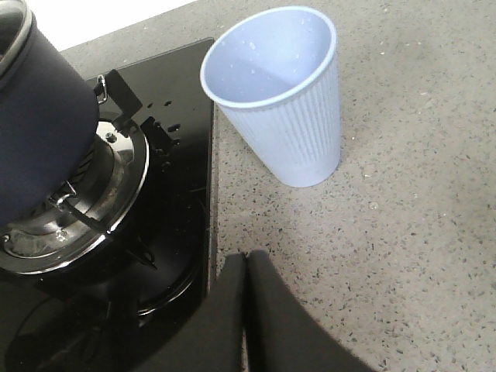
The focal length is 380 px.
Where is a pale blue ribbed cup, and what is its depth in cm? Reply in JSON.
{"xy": [284, 101], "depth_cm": 20.4}
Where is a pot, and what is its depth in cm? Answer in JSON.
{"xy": [38, 117], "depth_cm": 25.2}
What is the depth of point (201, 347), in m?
0.067
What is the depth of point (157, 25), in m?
0.507
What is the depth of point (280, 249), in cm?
26.7
